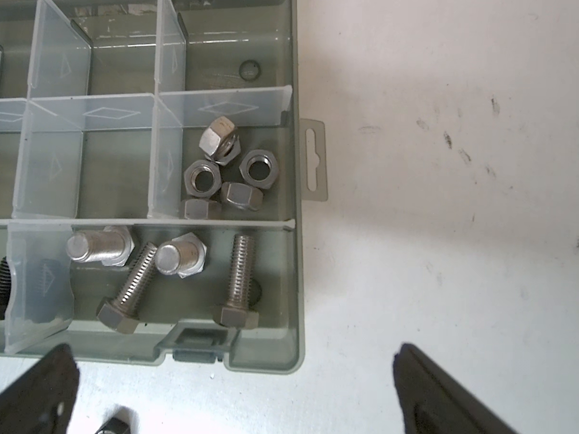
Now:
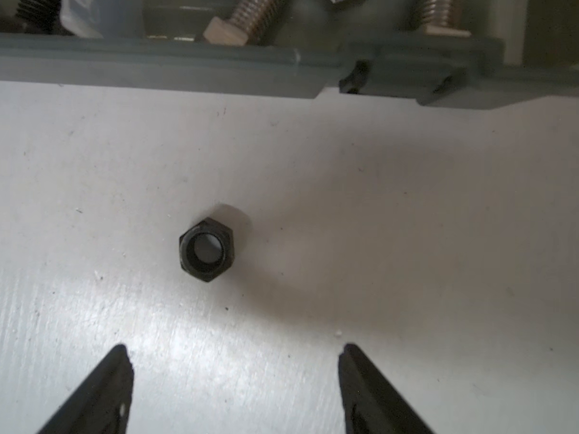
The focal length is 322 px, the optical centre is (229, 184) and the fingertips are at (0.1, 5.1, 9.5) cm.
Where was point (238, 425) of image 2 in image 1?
out of view
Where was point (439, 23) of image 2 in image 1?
[232, 302]
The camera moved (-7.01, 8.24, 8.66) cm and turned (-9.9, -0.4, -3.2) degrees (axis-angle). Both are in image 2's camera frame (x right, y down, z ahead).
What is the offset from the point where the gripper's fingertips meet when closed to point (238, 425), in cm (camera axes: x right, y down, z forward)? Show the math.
Same point in image 1: out of view, so can't triangulate
Depth: about 13.5 cm
Right of the camera: about 0.4 cm
Down from the camera: about 9.4 cm
From the fingertips = (right, down, depth) - fingertips = (0.4, 9.4, 13.5) - (0.1, 5.1, 9.5) = (0.3, 4.3, 4.0) cm
Between the fingers? no
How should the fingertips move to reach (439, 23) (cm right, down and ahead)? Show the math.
Same point in image 1: (232, 302)
Lens distortion: small, but non-square pixels can throw off triangulation
Depth: about 11.1 cm
Right of the camera: about 7.2 cm
Down from the camera: about -5.2 cm
From the fingertips = (right, down, depth) - fingertips = (7.2, -5.2, 11.1) - (0.1, 5.1, 9.5) = (7.1, -10.3, 1.6) cm
Between the fingers? no
